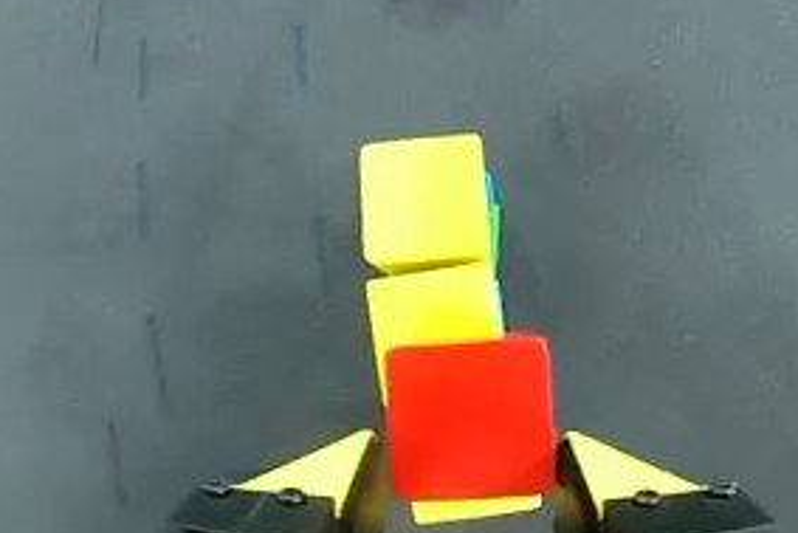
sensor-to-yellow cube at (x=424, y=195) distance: 6 inches
